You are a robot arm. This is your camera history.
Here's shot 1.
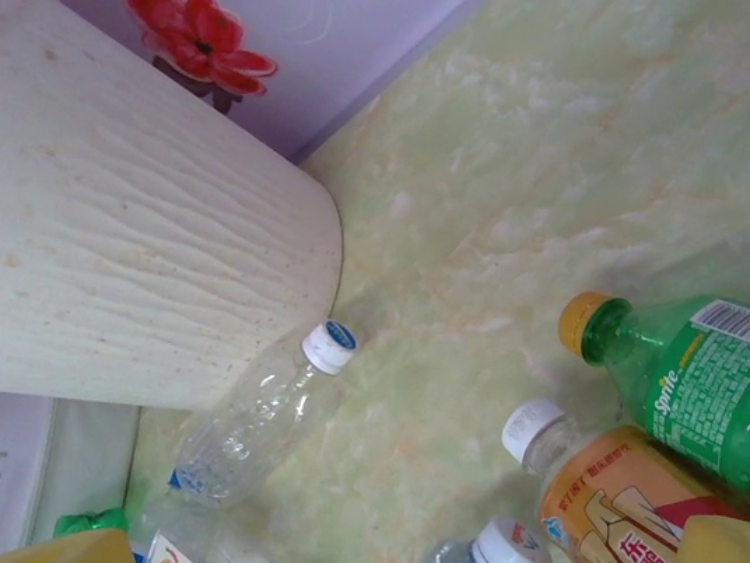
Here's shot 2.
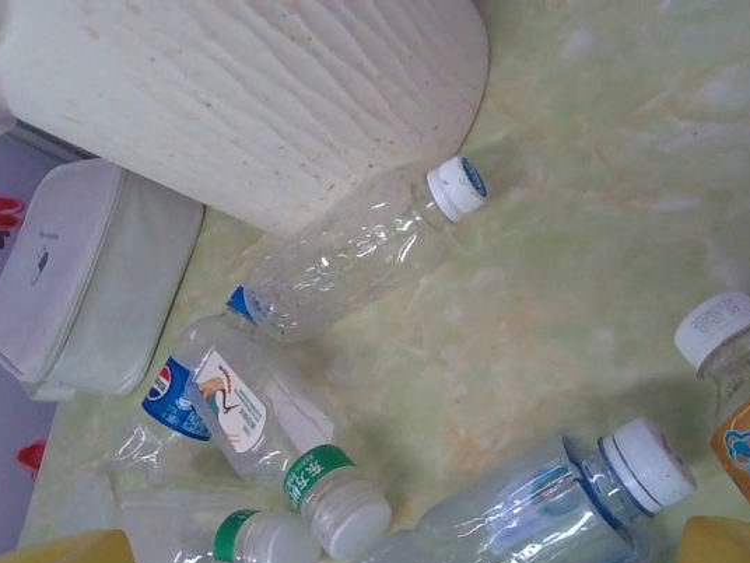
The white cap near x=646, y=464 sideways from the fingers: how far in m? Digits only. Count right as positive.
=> +0.086
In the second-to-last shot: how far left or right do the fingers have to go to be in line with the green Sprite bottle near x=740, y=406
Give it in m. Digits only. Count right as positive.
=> +0.108
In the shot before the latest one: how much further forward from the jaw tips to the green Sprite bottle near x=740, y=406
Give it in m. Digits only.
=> 0.077
